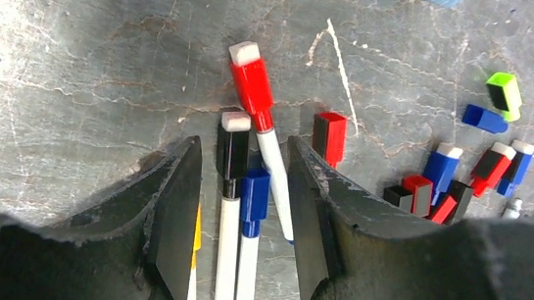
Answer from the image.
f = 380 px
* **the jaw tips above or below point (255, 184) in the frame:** above
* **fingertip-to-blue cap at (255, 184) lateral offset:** right by 0.005 meters
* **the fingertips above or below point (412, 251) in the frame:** above
